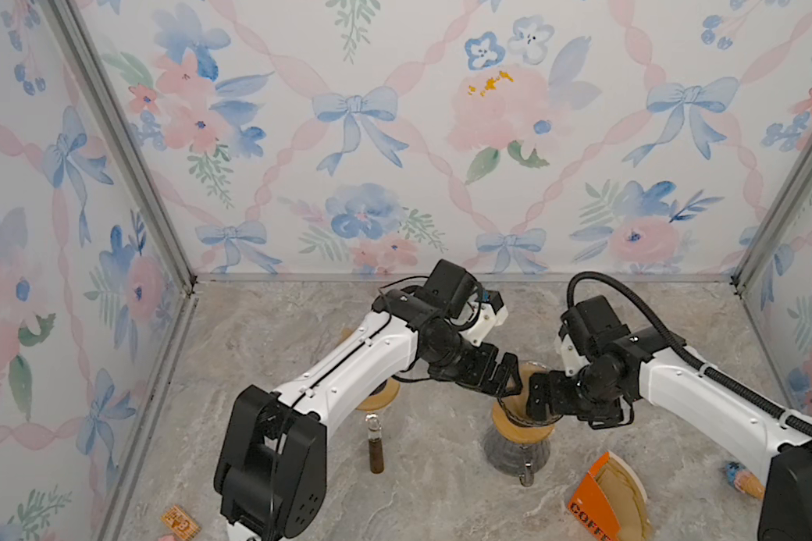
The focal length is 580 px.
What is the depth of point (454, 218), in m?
1.179
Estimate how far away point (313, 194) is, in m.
1.131
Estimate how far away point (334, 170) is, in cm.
108.9
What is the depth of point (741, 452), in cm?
54.7
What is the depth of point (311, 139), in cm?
104.1
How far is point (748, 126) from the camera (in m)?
1.030
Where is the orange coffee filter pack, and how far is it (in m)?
(612, 505), 0.865 m
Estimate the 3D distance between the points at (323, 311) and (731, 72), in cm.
84.1
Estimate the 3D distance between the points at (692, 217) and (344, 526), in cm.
89.4
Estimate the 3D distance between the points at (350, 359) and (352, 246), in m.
0.663
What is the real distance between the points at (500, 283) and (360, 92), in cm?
48.2
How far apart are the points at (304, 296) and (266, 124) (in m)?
0.350
